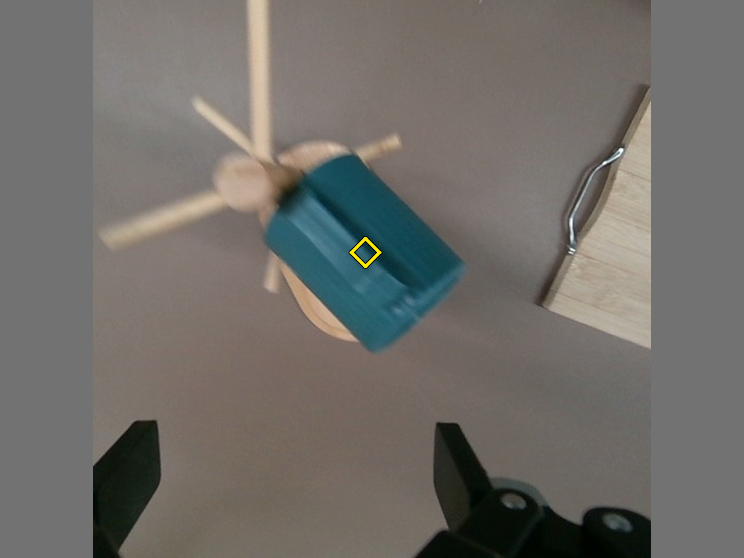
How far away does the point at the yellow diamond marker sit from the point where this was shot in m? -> 0.234
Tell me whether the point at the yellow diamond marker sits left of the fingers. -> No
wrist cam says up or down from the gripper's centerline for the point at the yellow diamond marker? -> up
